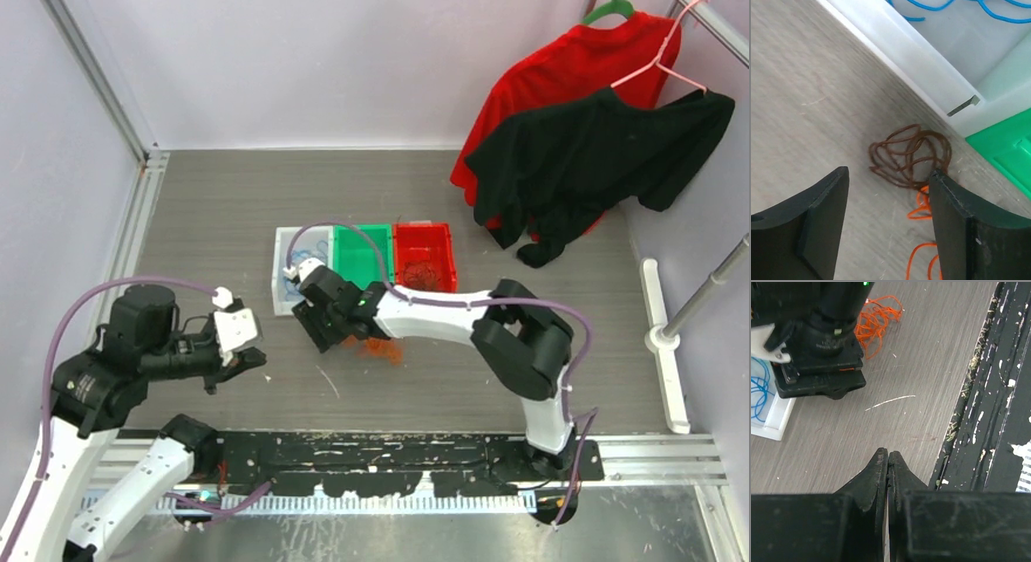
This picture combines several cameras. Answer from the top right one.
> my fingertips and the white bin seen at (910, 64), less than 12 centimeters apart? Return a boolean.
True
